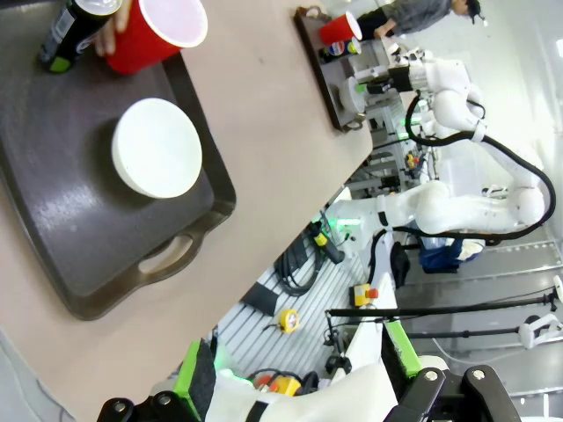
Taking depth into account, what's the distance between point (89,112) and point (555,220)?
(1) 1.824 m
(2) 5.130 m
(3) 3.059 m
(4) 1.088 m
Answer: 2
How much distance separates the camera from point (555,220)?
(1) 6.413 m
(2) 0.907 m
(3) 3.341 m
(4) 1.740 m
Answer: 3
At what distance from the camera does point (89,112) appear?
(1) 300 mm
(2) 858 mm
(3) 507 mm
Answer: 1
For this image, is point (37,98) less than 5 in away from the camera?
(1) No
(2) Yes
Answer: 1
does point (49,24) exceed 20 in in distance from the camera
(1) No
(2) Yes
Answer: 1
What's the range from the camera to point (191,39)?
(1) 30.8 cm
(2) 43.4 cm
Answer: 1
